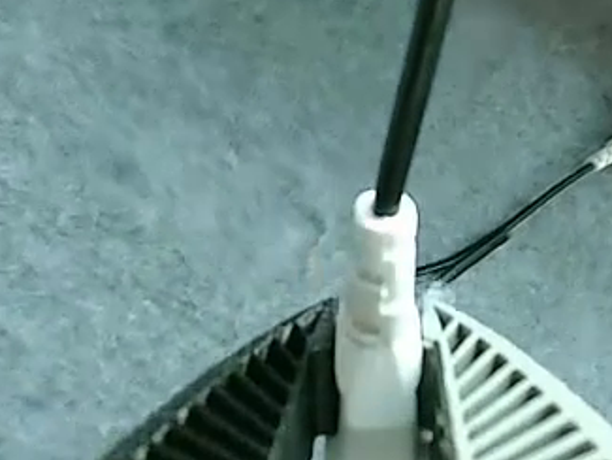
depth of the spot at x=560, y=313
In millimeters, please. Depth: 395 millimeters.
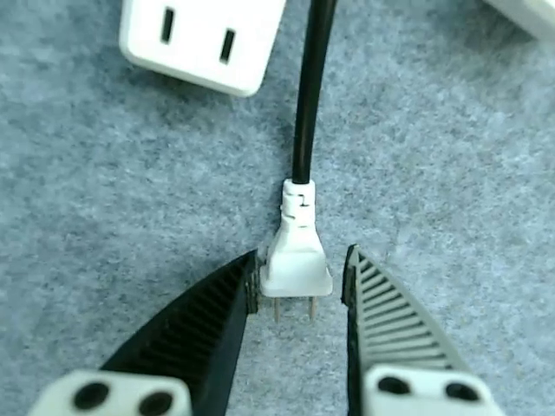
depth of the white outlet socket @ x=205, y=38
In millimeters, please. Depth: 77 millimeters.
